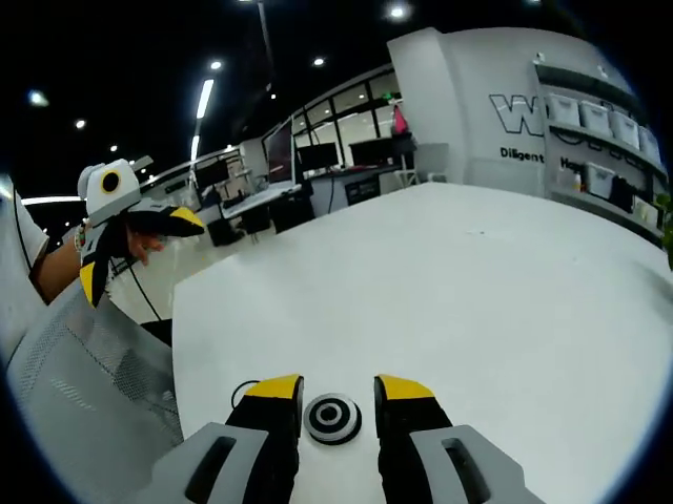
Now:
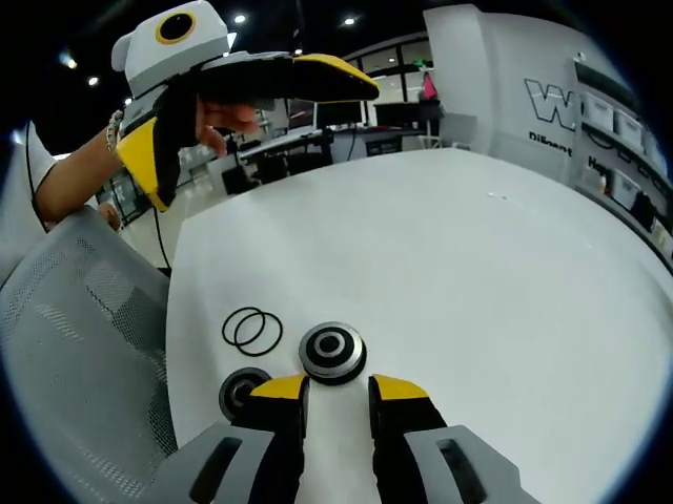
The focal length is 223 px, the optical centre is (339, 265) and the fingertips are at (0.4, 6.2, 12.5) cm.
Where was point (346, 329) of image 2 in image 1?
[342, 398]
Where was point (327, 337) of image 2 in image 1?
[327, 408]
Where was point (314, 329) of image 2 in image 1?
[315, 400]
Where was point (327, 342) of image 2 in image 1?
[327, 413]
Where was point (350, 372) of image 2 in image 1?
[348, 435]
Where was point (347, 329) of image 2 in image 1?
[343, 398]
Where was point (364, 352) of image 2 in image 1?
[359, 416]
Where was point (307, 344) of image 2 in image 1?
[310, 414]
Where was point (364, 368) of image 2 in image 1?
[360, 429]
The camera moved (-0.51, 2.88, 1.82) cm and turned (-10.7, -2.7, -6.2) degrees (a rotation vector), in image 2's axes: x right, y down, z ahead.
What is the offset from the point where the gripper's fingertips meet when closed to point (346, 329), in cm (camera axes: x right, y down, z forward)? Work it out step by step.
Match in image 1: (342, 398)
Lens distortion: too large to triangulate
Depth ≈ 14.5 cm
Right of the camera = (x − centre x) × depth ÷ focal length = (346 − 339) × 14.5 ÷ 223 = 0.5 cm
Down from the camera = (y − centre y) × depth ÷ focal length = (329 − 265) × 14.5 ÷ 223 = 4.2 cm
Offset = (right, down, depth) − fingertips = (0.5, 4.2, 14.5) − (0.4, 6.2, 12.5) = (0.1, -2.0, 2.0) cm
Between the fingers? no
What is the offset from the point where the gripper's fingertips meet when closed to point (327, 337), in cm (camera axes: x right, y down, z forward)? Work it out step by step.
Match in image 1: (327, 408)
Lens distortion: too large to triangulate
Depth ≈ 14.0 cm
Right of the camera ≈ -0.8 cm
Down from the camera ≈ 4.7 cm
Offset = (right, down, depth) − fingertips = (-0.8, 4.7, 14.0) − (0.4, 6.2, 12.5) = (-1.2, -1.5, 1.5) cm
Between the fingers? maybe
